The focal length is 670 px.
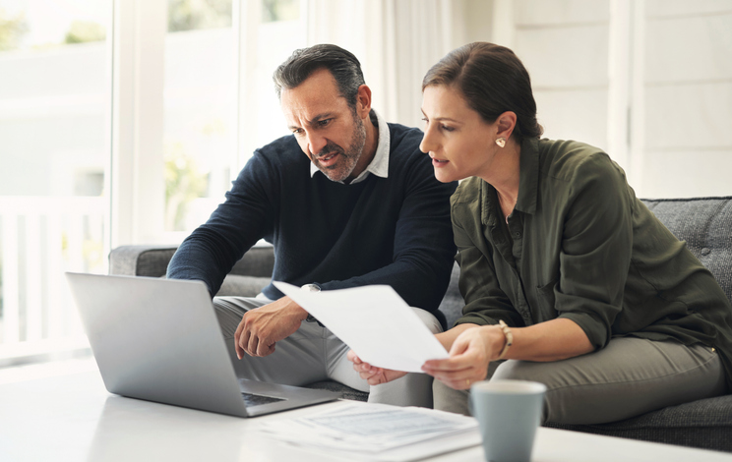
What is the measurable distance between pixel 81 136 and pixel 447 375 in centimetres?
310

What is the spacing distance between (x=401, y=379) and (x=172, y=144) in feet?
7.39

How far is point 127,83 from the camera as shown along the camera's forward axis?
8.70 feet

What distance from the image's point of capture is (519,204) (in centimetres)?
127

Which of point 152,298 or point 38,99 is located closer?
point 152,298

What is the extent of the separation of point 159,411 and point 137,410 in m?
0.04

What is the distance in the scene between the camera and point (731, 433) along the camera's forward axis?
109cm

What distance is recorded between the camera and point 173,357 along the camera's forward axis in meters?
0.95

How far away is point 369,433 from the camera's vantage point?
79cm

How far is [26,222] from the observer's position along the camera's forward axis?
138 inches

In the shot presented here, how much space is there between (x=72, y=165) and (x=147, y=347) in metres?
2.79

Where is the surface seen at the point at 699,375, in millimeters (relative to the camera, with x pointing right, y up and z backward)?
(589, -255, -1188)

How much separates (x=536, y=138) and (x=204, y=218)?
2100mm

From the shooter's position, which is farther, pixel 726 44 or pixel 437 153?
pixel 726 44

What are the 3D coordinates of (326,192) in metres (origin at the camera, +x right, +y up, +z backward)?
(-0.10, 0.10, -1.72)

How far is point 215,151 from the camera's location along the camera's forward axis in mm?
3279

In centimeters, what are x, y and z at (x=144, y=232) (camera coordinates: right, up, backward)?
(-91, -1, -275)

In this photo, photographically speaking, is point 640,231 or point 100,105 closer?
point 640,231

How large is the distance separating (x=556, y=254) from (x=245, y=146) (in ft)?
7.11

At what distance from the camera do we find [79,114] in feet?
11.2

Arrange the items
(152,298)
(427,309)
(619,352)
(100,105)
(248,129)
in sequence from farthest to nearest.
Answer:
1. (100,105)
2. (248,129)
3. (427,309)
4. (619,352)
5. (152,298)

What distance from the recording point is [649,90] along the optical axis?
3.52m

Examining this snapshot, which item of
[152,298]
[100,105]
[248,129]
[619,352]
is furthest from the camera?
[100,105]
